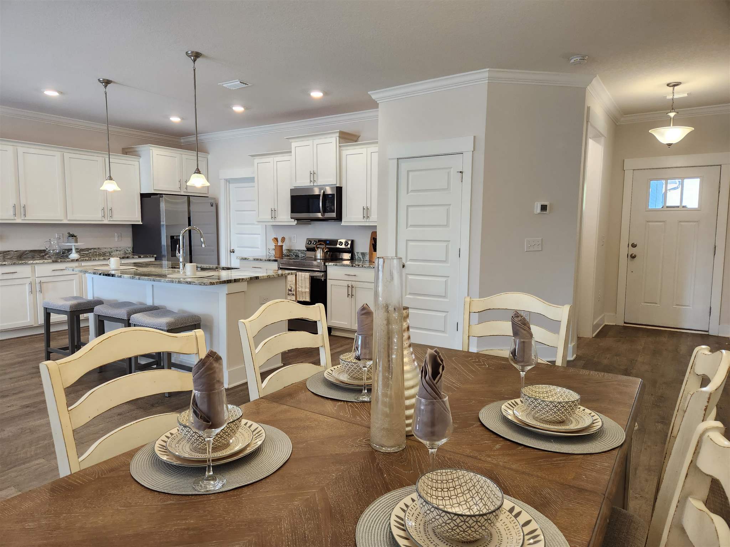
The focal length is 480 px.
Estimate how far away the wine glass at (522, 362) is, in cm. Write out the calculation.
Edge pixels: (512, 341), (520, 397)
Physical size ≈ 18.2 cm
Apparent size = √((520 - 512)² + (397 - 341)²) = 57 px
Distance from the camera = focal length · physical size / apparent size = 480 · 18.2 / 57 = 153.3 cm
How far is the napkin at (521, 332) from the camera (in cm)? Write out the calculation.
Edge pixels: (518, 311), (518, 360)
Physical size ≈ 15.6 cm
Apparent size = 360 - 311 = 49 px
Distance from the camera = focal length · physical size / apparent size = 480 · 15.6 / 49 = 152.8 cm
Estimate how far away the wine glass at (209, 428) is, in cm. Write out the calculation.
Edge pixels: (207, 391), (214, 490)
Physical size ≈ 21.8 cm
Apparent size = √((214 - 207)² + (490 - 391)²) = 99 px
Distance from the camera = focal length · physical size / apparent size = 480 · 21.8 / 99 = 105.7 cm
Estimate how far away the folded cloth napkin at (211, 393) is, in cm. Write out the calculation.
Edge pixels: (206, 353), (212, 437)
Physical size ≈ 18.2 cm
Apparent size = √((212 - 206)² + (437 - 353)²) = 84 px
Distance from the camera = focal length · physical size / apparent size = 480 · 18.2 / 84 = 104.0 cm
